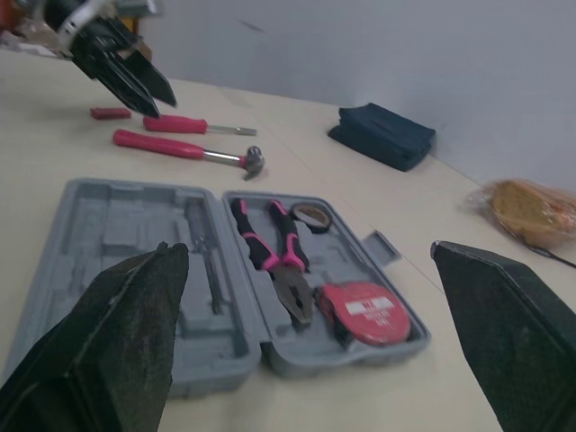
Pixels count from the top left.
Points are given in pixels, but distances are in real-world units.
Kindly provide the distance between the spot at pixel (93, 44) and the spot at pixel (560, 389).
=> ~43.2 centimetres
Which of these two is further from the camera: the spot at pixel (535, 400), the spot at pixel (102, 23)?
=> The spot at pixel (102, 23) is deeper.
Determine whether the spot at pixel (160, 207) is located at a distance greater than 13 centimetres from the camera. (Y/N)
=> Y
Distance from camera: which is greater, the spot at pixel (364, 283) or the spot at pixel (93, 44)?
=> The spot at pixel (93, 44), by depth.
What's the length of the vector from the spot at pixel (102, 23) to the spot at pixel (535, 400)?
=> approx 44.8 centimetres
Compute the depth of the spot at pixel (185, 166) in camera coordinates.
=> 41.6 centimetres or so.
What distance is the spot at pixel (560, 389) from the camera at?
=> 5.6 centimetres from the camera.
